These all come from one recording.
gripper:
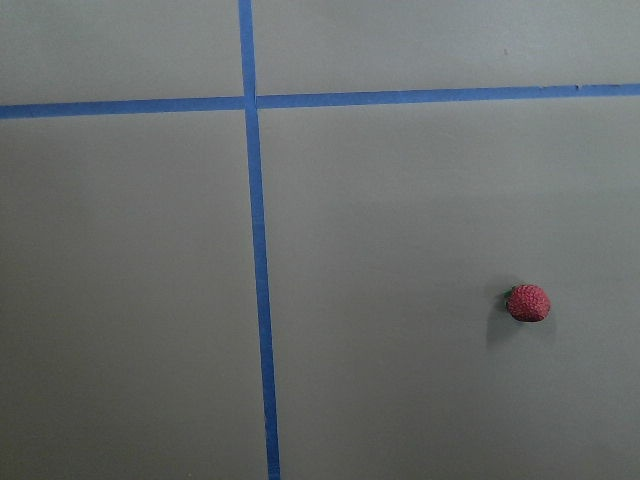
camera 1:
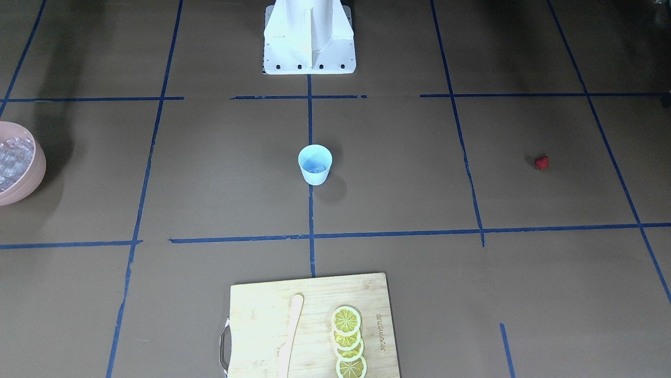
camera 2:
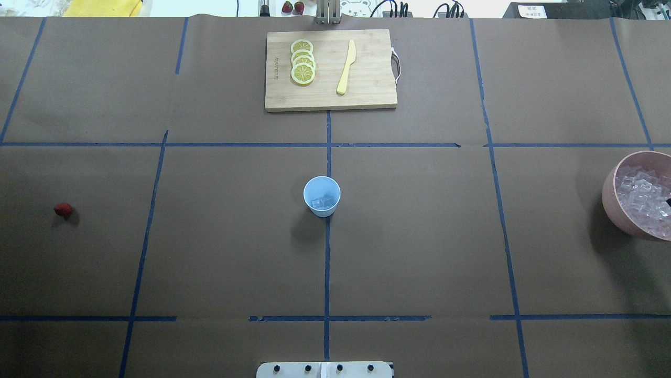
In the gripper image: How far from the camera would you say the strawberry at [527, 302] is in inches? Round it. roughly 14 inches
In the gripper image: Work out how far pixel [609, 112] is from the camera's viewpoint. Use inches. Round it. roughly 15 inches
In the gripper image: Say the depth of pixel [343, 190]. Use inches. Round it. roughly 14 inches
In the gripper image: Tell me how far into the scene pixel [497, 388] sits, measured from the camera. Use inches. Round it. roughly 15 inches
